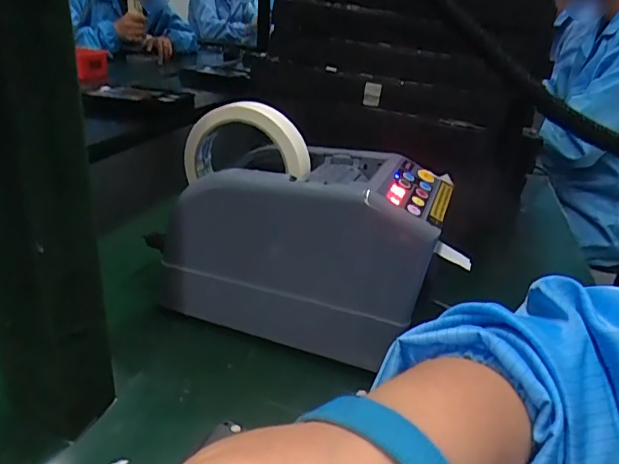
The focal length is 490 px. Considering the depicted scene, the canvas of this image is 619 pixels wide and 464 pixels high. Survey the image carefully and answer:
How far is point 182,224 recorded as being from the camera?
0.357 meters

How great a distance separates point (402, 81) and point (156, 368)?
0.325 m

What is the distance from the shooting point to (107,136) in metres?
1.202

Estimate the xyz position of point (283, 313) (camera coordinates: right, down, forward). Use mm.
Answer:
(-19, 59, 354)

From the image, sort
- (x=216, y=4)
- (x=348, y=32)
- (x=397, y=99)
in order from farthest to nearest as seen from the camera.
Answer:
(x=216, y=4), (x=348, y=32), (x=397, y=99)

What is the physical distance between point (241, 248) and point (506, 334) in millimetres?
182

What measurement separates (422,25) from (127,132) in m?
1.017

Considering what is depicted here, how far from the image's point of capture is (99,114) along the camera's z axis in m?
1.163

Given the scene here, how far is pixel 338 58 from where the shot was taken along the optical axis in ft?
1.490

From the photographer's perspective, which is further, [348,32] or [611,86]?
[611,86]

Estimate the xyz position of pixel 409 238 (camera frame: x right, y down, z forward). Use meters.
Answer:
(0.061, 0.004, 0.302)

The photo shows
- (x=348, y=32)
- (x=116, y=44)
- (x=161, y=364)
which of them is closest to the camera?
(x=161, y=364)

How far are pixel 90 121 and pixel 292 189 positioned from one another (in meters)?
1.022

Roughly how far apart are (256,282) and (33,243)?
0.522 feet

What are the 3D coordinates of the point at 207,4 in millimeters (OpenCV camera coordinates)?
(-503, -1126, 2433)

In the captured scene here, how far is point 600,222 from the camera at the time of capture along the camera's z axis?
1.207 m

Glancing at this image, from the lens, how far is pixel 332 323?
343mm

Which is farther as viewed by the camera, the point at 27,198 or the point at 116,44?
the point at 116,44

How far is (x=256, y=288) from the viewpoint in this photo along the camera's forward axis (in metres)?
0.353

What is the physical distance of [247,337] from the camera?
0.372m

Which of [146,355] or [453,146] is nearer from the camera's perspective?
[146,355]

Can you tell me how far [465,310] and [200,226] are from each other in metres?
0.188

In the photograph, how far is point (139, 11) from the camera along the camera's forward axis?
1.574 m
